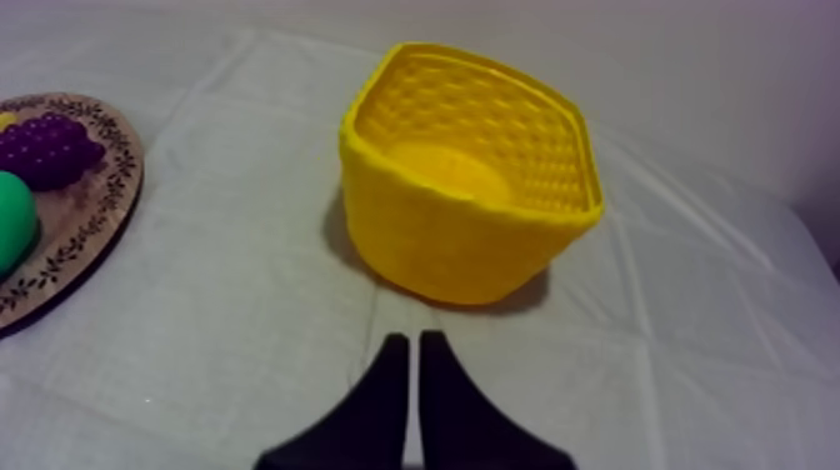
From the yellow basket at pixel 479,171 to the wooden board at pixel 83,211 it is 356 mm.
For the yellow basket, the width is 160 mm.
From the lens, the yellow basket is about 469 mm away.
